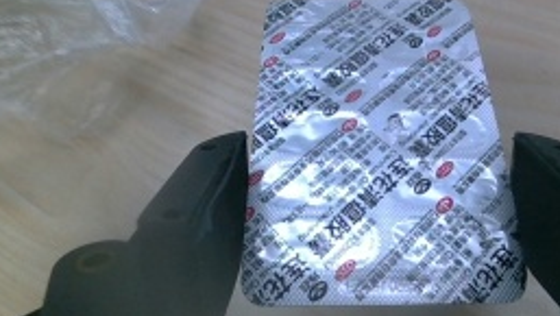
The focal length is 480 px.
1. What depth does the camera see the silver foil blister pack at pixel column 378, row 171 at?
8.8 centimeters
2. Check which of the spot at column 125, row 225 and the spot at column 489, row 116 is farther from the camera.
The spot at column 125, row 225
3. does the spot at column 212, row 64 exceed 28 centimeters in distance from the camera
No
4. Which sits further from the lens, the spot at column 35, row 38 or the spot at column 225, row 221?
The spot at column 35, row 38
